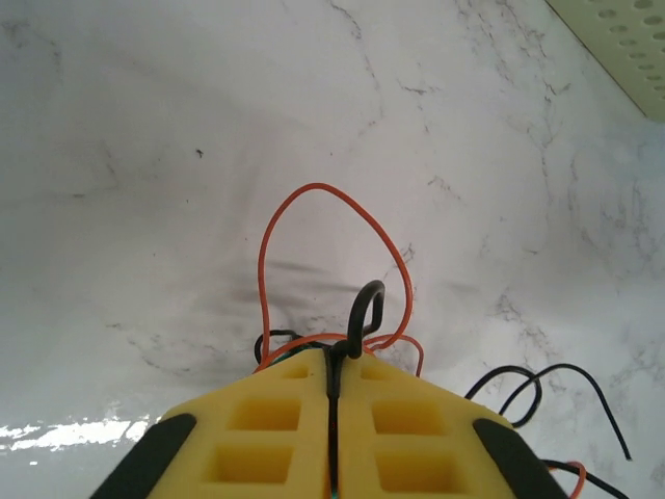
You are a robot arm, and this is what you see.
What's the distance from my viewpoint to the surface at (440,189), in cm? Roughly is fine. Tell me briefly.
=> About 19 cm from the camera.
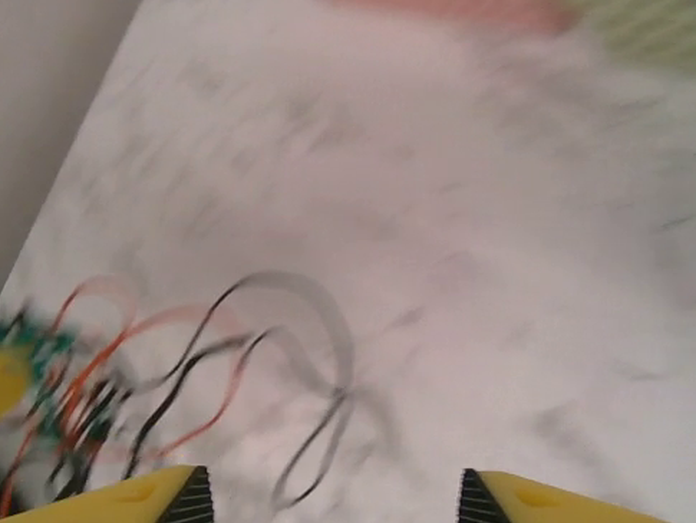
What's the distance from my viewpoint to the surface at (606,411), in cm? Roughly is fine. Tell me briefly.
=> About 23 cm from the camera.
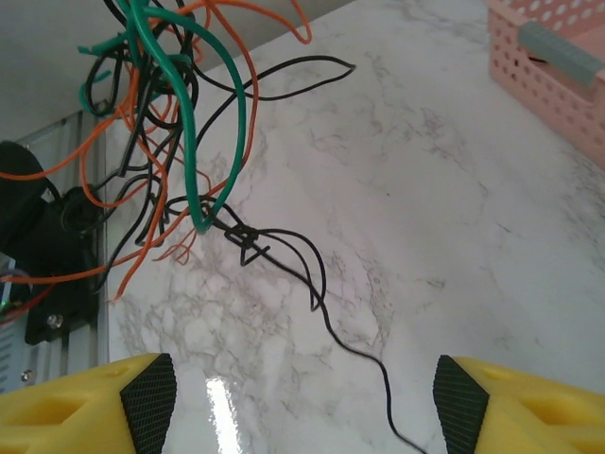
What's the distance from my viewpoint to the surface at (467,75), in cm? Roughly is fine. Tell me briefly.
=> About 40 cm from the camera.
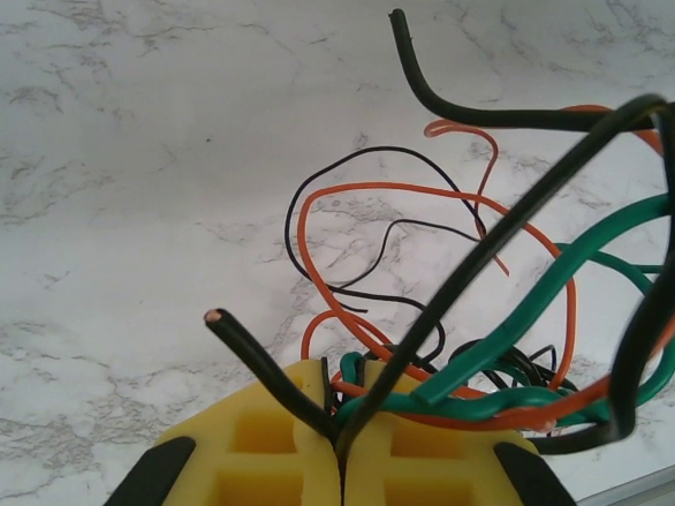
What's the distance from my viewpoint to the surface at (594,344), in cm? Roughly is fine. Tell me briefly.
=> About 33 cm from the camera.
